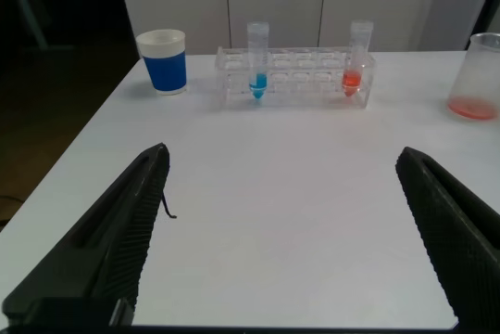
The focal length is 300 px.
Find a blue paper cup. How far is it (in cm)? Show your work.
Location: (160, 59)
Opposite edges: (160, 29), (162, 93)
Apparent size = sqrt((162 - 160)^2 + (93 - 29)^2) = 64 px
True size ≈ 10.7 cm
Depth = focal length * true size / apparent size = 300 * 10.7 / 64 = 50.2 cm
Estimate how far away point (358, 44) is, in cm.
42.2
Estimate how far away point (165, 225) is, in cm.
30.9
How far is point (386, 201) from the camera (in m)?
0.326
